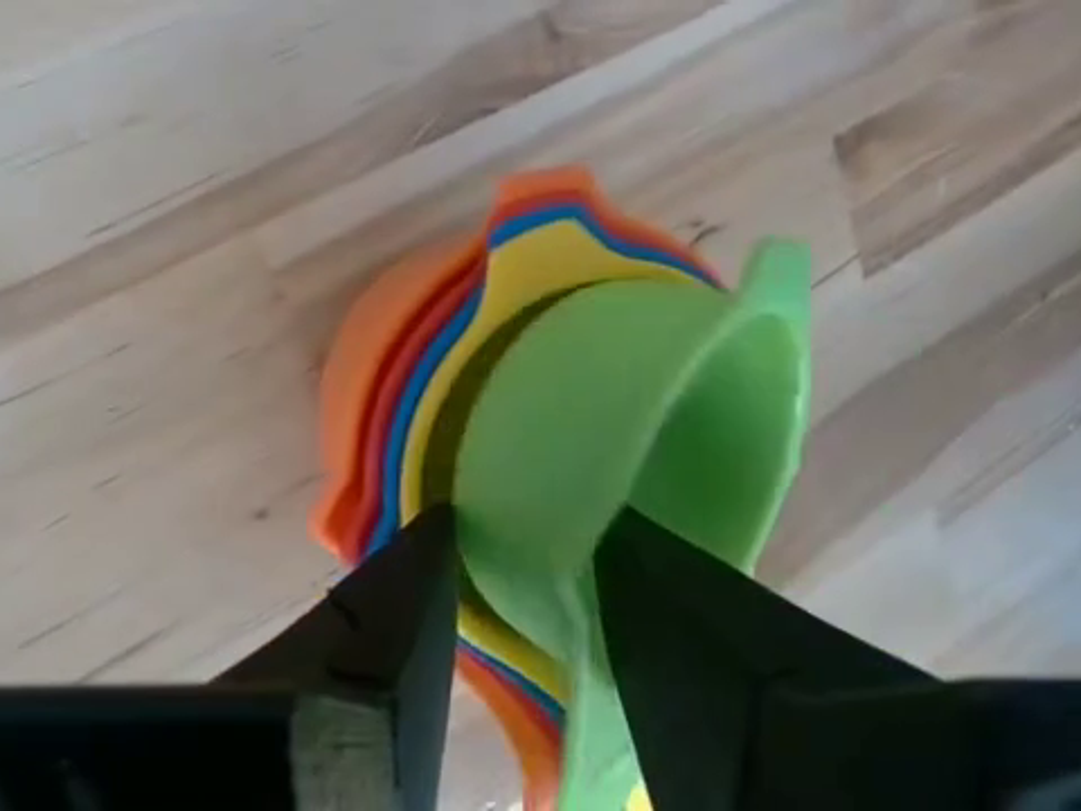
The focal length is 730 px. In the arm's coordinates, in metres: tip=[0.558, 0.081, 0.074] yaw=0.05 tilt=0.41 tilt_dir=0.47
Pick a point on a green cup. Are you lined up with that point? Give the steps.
Green cup: at (633, 440)
Spot straight below the gripper: (534, 533)
Gap right in the picture ≈ 0.006 m
Gap up in the picture ≈ 0.018 m
Picture right, in the arm's axes = (cos(yaw), sin(yaw)) = (cos(0.05), sin(0.05)) = (0.999, 0.050)
Picture up, in the arm's axes = (-sin(yaw), cos(yaw)) = (-0.050, 0.999)
Move = gap right × picture right + gap up × picture up = 0.006 × (0.999, 0.050) + 0.018 × (-0.050, 0.999) = (0.005, 0.018) m
New position = tip + move = (0.558, 0.081) + (0.005, 0.018) = (0.563, 0.099) m
Distance to move = √(0.005² + 0.018²) = 0.019 m
Lined up (within 0.02 m)? 0.019 < 0.02, so yes
